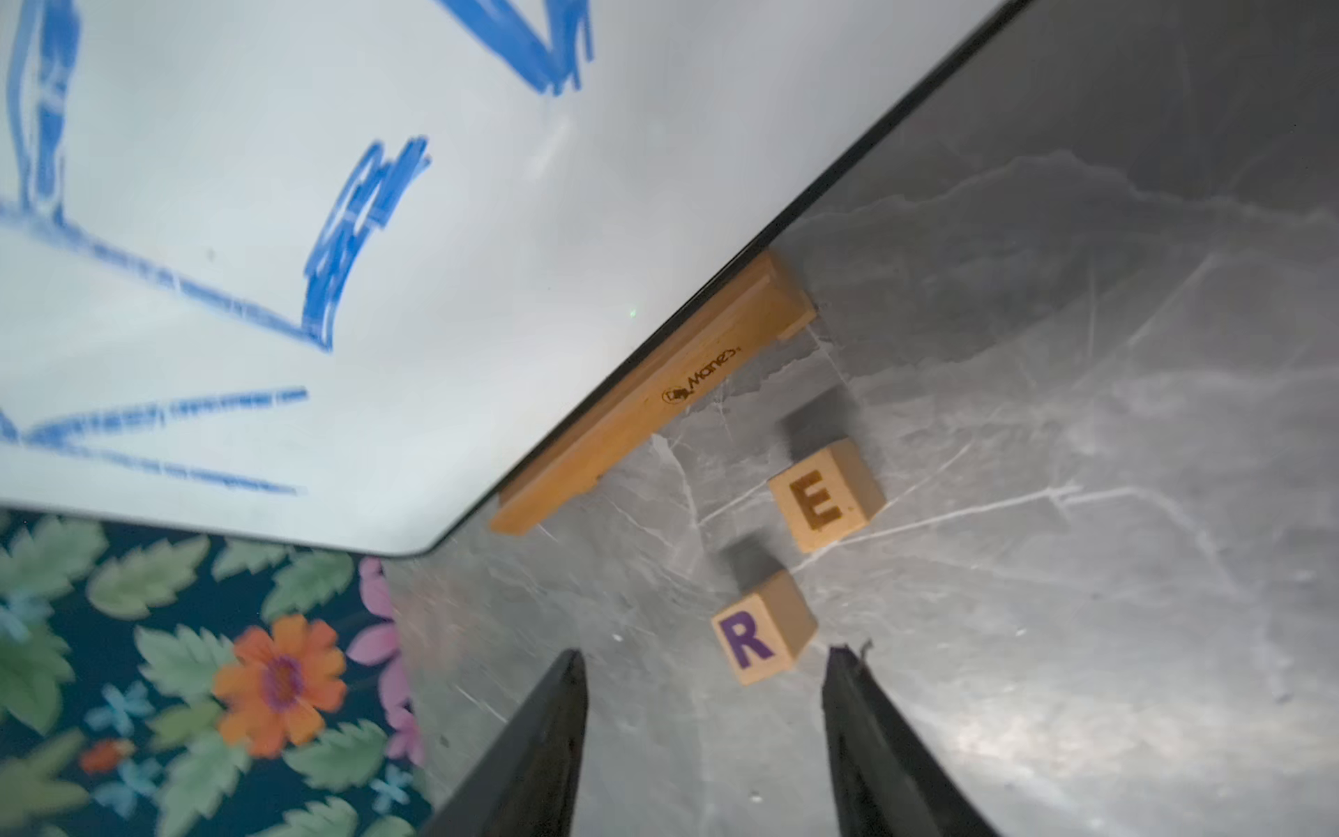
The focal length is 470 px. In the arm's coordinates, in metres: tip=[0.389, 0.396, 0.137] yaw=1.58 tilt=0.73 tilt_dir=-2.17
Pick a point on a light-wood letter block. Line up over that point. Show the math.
Light-wood letter block: at (830, 495)
Spot straight below the gripper: (838, 547)
Gap right in the picture ~ -0.003 m
Gap up in the picture ~ 0.017 m
Picture right, in the arm's axes = (cos(yaw), sin(yaw)) = (cos(1.58), sin(1.58)) = (-0.009, 1.000)
Picture up, in the arm's axes = (-sin(yaw), cos(yaw)) = (-1.000, -0.009)
Move = gap right * picture right + gap up * picture up = -0.003 * (-0.009, 1.000) + 0.017 * (-1.000, -0.009) = (-0.017, -0.003) m
New position = tip + move = (0.389, 0.396) + (-0.017, -0.003) = (0.372, 0.393) m
Length of the move = sqrt((-0.017)**2 + (-0.003)**2) = 0.017 m
Lined up already (within 0.02 m)? 0.017 < 0.02, so yes
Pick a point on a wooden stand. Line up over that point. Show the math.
Wooden stand: at (760, 309)
Spot straight below the gripper: (838, 547)
Gap right in the picture ~ -0.020 m
Gap up in the picture ~ 0.077 m
Picture right, in the arm's axes = (cos(yaw), sin(yaw)) = (cos(1.58), sin(1.58)) = (-0.009, 1.000)
Picture up, in the arm's axes = (-sin(yaw), cos(yaw)) = (-1.000, -0.009)
Move = gap right * picture right + gap up * picture up = -0.020 * (-0.009, 1.000) + 0.077 * (-1.000, -0.009) = (-0.077, -0.021) m
New position = tip + move = (0.389, 0.396) + (-0.077, -0.021) = (0.312, 0.375) m
Length of the move = sqrt((-0.077)**2 + (-0.021)**2) = 0.080 m
Lined up already (within 0.02 m)? 0.080 >= 0.02, so no
